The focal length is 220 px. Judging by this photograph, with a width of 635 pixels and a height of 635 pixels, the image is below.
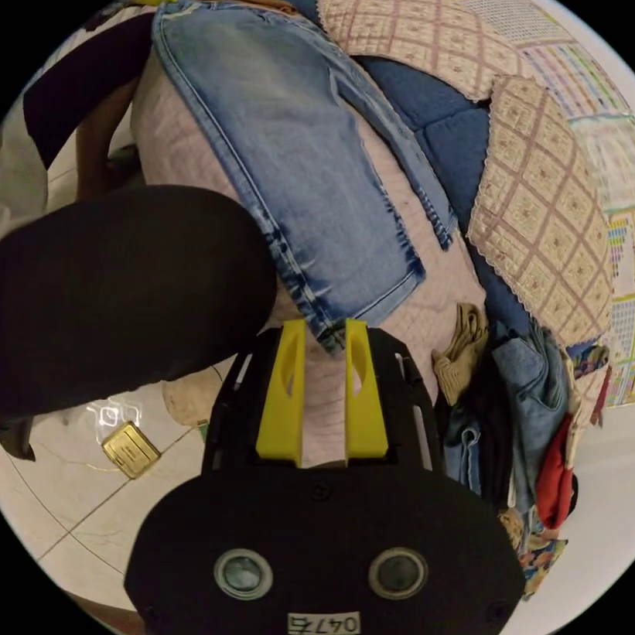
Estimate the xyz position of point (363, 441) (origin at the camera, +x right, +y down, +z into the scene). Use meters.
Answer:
(0.014, 0.039, 0.060)

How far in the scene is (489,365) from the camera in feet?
1.011

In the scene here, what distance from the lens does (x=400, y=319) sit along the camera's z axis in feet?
0.846

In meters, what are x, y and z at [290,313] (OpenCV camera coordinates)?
(-0.024, -0.004, 0.195)

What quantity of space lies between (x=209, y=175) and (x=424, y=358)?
1.125ft

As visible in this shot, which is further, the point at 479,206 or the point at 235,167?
the point at 479,206

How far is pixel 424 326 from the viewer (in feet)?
0.954

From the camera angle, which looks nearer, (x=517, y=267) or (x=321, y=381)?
(x=321, y=381)

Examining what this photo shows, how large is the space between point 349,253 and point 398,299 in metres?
0.085

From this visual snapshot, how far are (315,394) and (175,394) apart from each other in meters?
0.536

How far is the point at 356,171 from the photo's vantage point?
24.2cm

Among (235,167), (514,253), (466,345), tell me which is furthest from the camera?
(514,253)

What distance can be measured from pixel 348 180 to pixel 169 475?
86.0 cm

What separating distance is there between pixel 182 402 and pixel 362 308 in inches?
24.22

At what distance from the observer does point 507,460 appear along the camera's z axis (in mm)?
211

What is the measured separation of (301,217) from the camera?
0.185 meters

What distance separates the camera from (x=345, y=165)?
22.9 cm

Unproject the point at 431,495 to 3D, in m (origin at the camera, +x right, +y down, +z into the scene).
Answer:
(0.028, 0.045, 0.039)

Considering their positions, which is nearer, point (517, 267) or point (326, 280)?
point (326, 280)

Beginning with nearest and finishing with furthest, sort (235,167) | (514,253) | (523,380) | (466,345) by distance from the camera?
1. (235,167)
2. (523,380)
3. (466,345)
4. (514,253)

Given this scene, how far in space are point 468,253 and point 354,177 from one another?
0.497 m

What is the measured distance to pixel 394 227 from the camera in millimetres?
270

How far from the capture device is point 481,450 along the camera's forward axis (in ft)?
0.797
